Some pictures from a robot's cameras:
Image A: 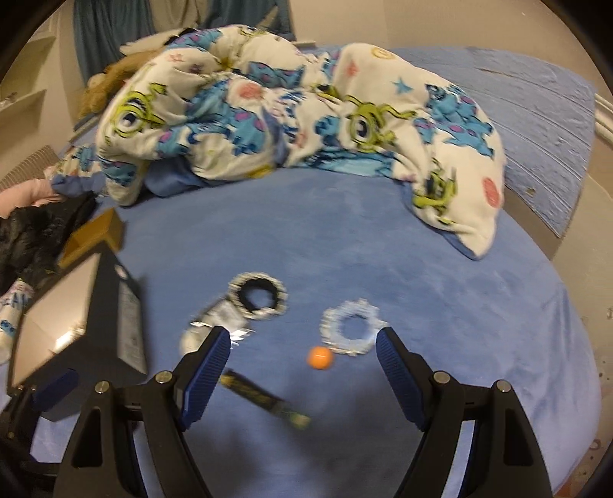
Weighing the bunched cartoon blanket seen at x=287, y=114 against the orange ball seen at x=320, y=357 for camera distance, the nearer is the orange ball.
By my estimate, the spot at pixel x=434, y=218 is 32cm from the camera.
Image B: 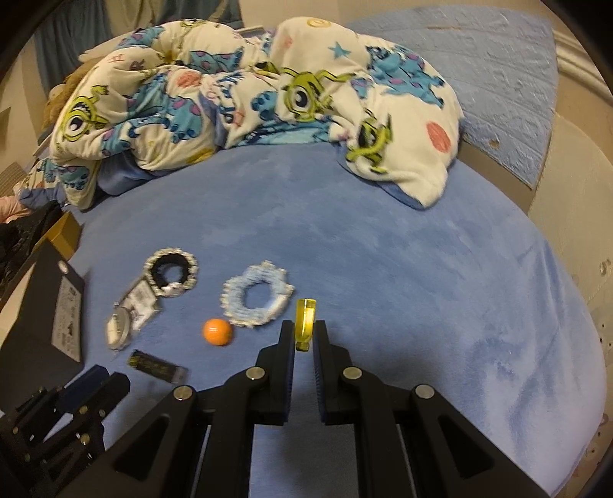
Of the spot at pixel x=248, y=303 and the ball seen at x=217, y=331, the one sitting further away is the spot at pixel x=248, y=303.
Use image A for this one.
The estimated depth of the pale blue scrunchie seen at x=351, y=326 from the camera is 25cm.
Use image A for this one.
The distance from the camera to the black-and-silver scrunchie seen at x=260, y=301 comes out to 30cm.
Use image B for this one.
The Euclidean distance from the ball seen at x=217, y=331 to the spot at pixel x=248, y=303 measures 4cm.
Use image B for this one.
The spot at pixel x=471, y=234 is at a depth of 22cm.
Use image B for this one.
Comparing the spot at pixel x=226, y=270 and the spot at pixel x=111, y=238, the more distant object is the spot at pixel x=111, y=238.
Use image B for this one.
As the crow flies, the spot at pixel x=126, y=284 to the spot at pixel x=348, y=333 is 31cm.
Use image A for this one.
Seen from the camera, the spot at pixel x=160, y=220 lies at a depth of 54cm.
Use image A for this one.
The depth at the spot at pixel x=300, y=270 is 33cm.
